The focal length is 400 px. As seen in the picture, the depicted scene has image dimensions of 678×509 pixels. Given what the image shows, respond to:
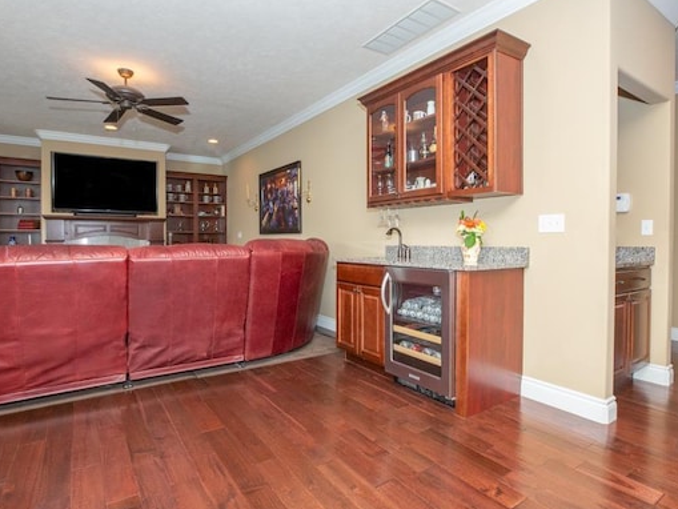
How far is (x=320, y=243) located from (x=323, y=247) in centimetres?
8

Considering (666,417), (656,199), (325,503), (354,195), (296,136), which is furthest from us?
(296,136)

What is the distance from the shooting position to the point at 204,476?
1.85 metres

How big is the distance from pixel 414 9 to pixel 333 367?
2920mm

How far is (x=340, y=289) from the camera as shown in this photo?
3697mm

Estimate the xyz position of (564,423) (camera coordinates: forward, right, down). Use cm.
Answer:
(241, 135, 101)

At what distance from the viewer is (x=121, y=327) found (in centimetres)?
284

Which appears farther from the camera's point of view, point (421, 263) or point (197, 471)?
point (421, 263)

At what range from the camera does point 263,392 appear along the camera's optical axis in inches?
113

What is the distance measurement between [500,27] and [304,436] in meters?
3.13

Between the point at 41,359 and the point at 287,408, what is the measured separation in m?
1.65

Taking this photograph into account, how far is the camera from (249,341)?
11.3ft

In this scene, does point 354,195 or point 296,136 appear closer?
point 354,195

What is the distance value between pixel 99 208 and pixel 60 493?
594cm

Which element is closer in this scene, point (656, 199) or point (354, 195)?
point (656, 199)

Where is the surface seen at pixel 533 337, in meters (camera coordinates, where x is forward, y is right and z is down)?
(2.78, 1.35, 0.58)

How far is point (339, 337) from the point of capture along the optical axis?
368 centimetres

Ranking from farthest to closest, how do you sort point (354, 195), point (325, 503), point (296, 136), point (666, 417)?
point (296, 136)
point (354, 195)
point (666, 417)
point (325, 503)

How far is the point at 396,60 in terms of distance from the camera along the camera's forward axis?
3.77m

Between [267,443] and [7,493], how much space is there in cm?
113

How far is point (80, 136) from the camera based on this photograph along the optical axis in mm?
6452

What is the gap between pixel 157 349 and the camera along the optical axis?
3027 mm

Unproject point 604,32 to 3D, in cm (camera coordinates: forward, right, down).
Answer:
(240, 160, -134)
